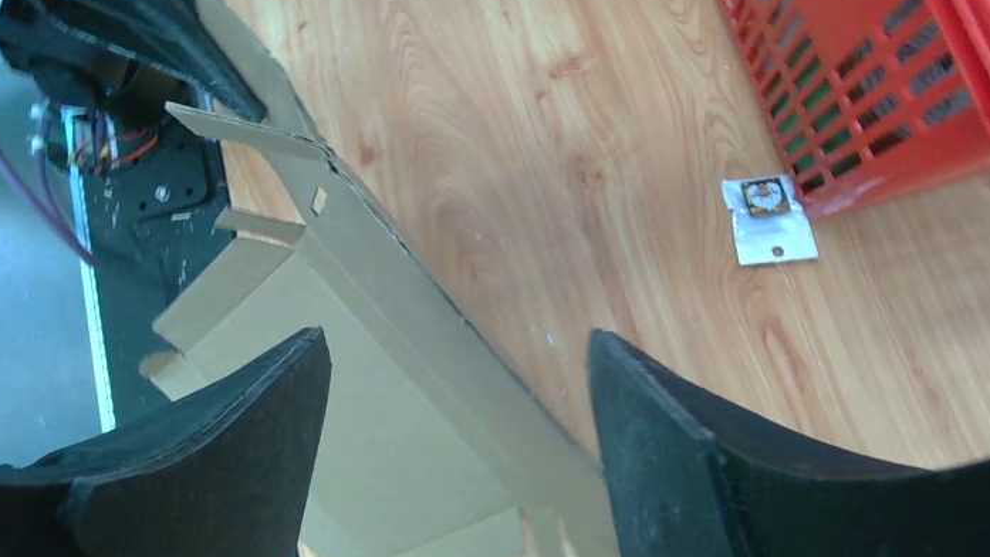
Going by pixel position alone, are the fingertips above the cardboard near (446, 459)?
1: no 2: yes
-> 2: yes
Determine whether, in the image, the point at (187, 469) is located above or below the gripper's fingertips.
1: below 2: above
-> 1: below
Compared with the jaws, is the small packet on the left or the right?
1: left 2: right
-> 2: right
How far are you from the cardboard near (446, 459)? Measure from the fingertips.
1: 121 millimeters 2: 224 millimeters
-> 2: 224 millimeters
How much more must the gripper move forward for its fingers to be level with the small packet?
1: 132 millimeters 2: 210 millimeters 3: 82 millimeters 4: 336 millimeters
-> 2: 210 millimeters
